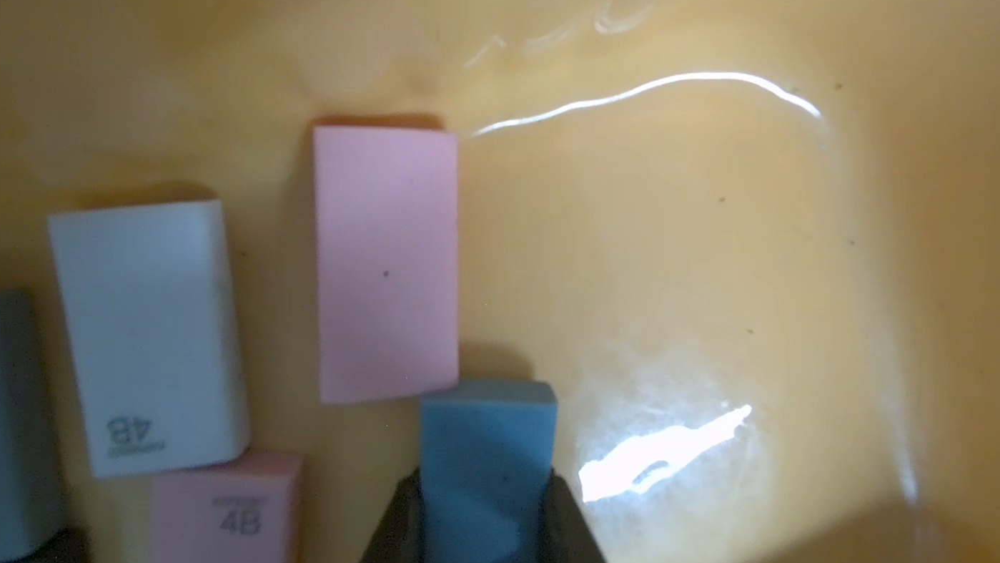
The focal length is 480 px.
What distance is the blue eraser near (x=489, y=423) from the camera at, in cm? Maybe 8.1 centimeters.
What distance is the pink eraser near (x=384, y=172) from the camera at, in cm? Maybe 7.6 centimeters.
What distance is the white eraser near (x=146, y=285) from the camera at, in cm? Maybe 7.7 centimeters.
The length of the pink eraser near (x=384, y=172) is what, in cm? I'd guess 4.2 centimeters.
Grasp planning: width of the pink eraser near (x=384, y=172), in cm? About 2.3 centimeters.
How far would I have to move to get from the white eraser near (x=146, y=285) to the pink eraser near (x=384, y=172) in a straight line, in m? It's about 0.042 meters.
